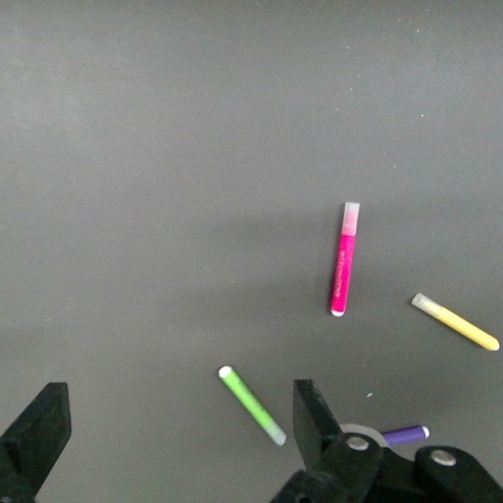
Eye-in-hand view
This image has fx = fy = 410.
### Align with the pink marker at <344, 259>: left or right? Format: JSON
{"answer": "right"}

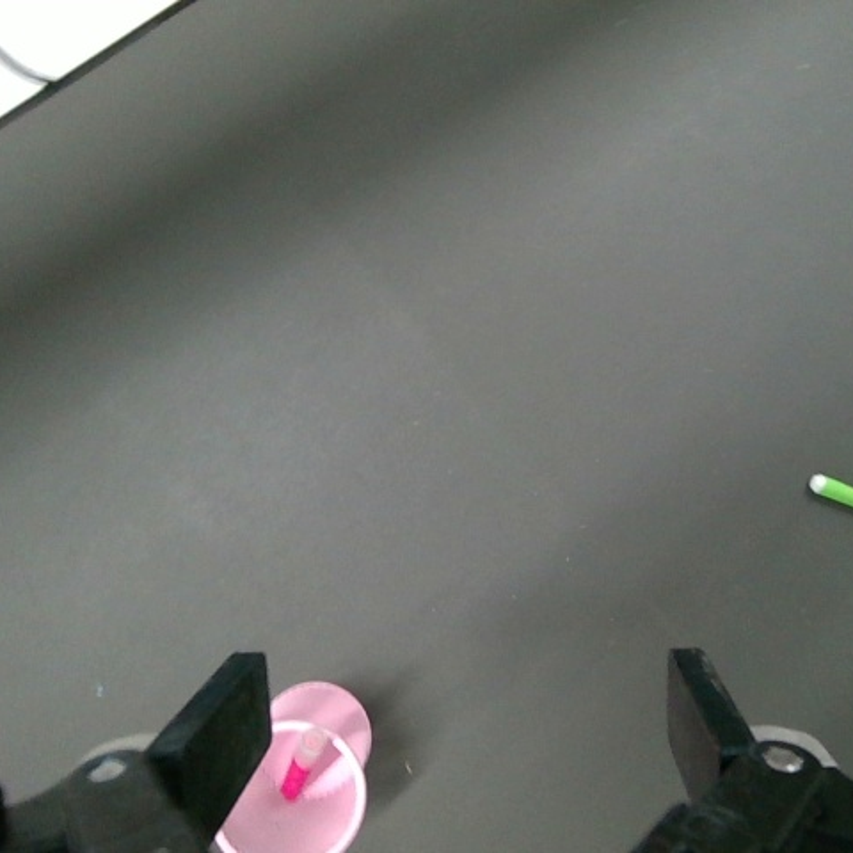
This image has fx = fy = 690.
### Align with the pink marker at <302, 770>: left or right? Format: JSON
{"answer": "left"}

